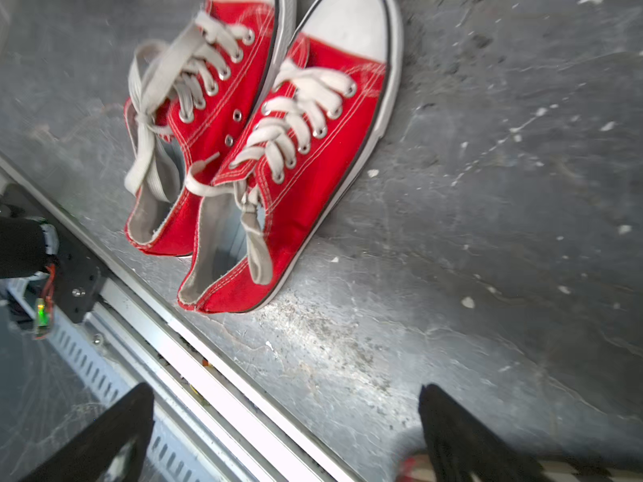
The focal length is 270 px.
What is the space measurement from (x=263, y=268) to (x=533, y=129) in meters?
0.207

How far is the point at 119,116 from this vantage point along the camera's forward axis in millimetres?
279

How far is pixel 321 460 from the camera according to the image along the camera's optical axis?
22.4cm

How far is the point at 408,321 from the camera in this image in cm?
21.6

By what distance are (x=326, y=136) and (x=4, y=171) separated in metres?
0.445

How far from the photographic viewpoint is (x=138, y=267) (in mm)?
267

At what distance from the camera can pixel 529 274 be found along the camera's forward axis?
204 millimetres

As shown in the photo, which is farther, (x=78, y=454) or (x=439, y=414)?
(x=439, y=414)

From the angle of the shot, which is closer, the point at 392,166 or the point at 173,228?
the point at 173,228

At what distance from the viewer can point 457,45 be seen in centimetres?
21.7

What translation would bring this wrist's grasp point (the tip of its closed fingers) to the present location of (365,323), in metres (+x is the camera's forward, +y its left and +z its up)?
(0.128, -0.044, -0.011)

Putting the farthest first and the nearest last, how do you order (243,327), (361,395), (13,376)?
(13,376) > (243,327) > (361,395)

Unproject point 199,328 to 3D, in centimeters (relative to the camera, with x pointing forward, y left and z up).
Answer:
(25.0, 11.9, -7.9)

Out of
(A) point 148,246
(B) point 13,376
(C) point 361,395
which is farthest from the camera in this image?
(B) point 13,376

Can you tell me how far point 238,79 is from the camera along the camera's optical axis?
0.202 meters

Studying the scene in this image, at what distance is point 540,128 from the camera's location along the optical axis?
206mm

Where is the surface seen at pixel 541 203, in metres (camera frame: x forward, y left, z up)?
(0.204, -0.149, 0.024)

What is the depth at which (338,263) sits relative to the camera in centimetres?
22.8

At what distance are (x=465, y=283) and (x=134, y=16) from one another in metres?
0.416

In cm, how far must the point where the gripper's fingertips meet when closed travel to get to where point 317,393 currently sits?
14.9

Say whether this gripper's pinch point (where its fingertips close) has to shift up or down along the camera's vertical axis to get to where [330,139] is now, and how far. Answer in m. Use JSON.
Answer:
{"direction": "up", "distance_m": 0.116}

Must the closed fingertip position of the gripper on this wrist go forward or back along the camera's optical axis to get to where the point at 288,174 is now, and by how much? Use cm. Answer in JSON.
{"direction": "forward", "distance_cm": 8.2}

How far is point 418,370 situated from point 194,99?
0.251 m

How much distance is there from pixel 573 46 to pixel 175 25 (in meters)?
0.341

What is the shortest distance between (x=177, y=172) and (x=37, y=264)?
22.4 centimetres

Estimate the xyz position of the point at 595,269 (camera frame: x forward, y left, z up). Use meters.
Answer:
(0.197, -0.175, -0.017)

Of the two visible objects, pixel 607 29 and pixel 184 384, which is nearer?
pixel 607 29
